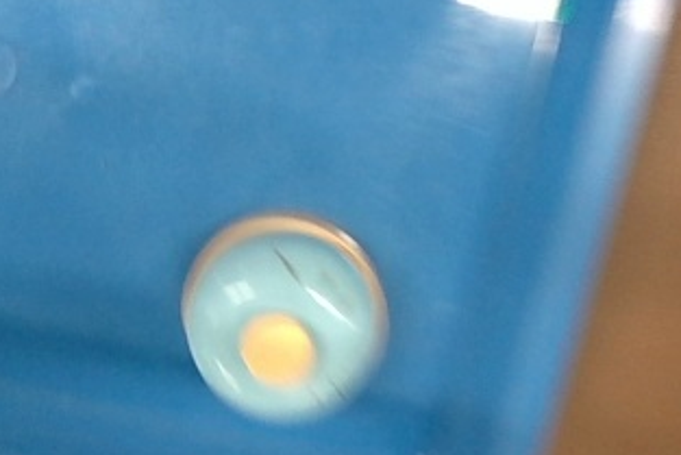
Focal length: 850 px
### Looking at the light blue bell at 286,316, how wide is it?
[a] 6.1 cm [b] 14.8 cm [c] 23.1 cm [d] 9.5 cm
a

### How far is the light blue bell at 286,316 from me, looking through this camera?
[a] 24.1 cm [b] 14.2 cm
a

